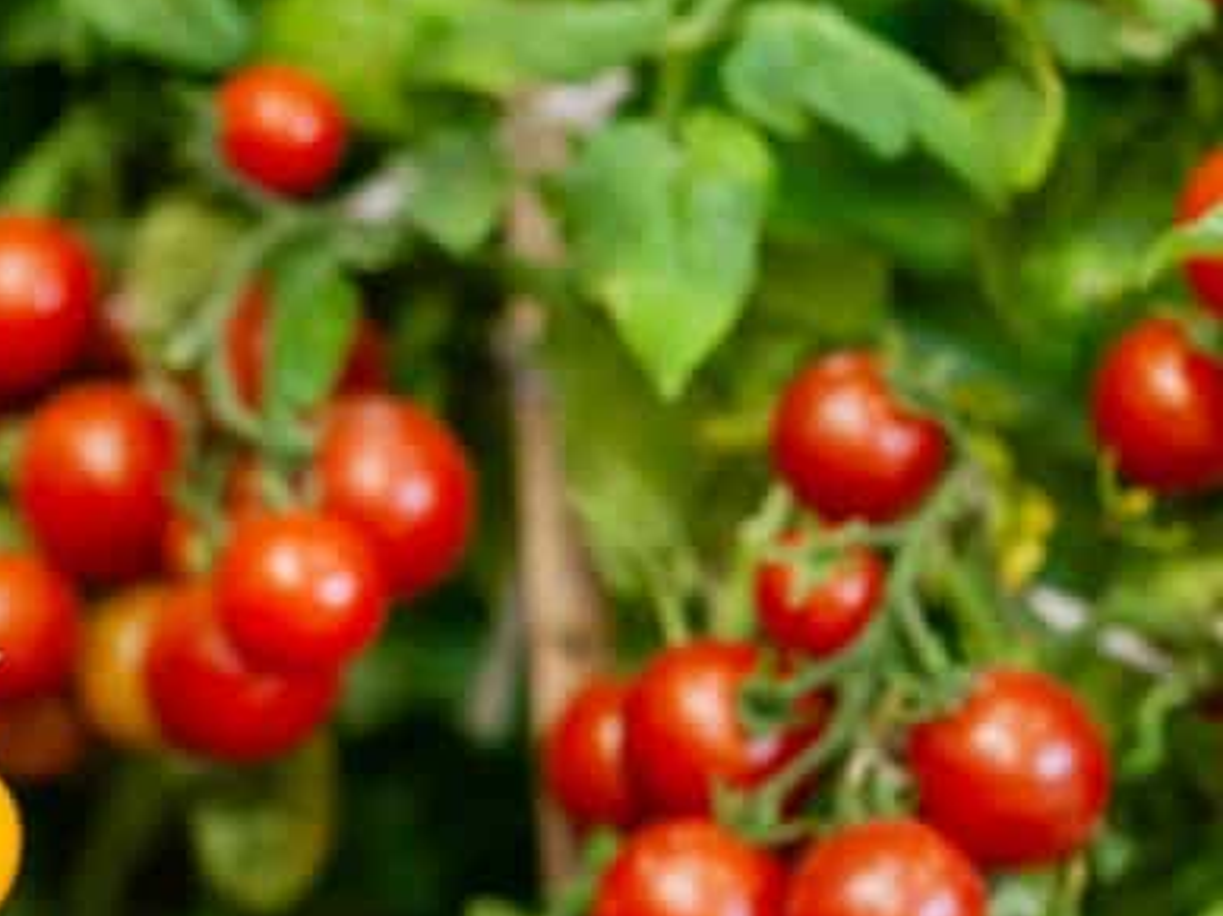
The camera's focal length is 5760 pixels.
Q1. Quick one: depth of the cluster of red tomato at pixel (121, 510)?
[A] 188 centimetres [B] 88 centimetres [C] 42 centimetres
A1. B

